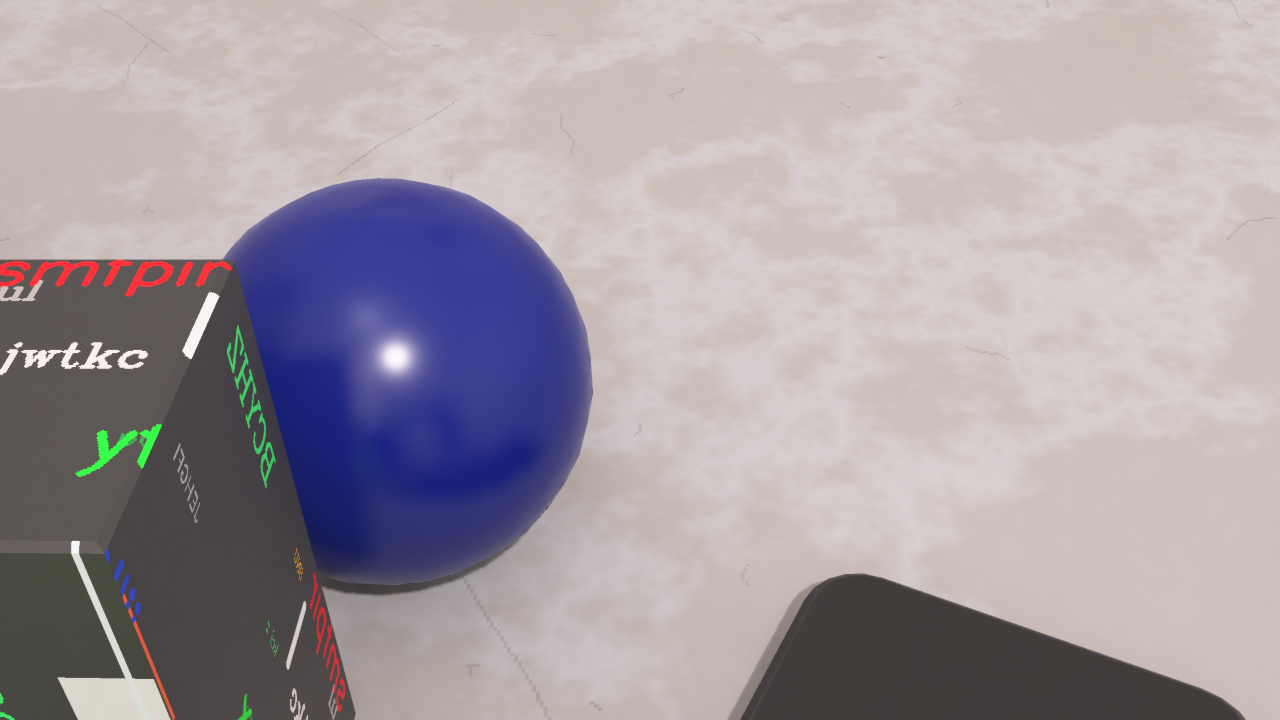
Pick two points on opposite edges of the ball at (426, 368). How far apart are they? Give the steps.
Actual size ≈ 6.2 cm
Edge pixels: (369, 179), (485, 558)
Size in pixels = √((485 − 369)² + (558 − 179)²) = 396 px
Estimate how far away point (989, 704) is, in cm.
20.6
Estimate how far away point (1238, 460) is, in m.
0.256
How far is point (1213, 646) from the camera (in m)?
0.224
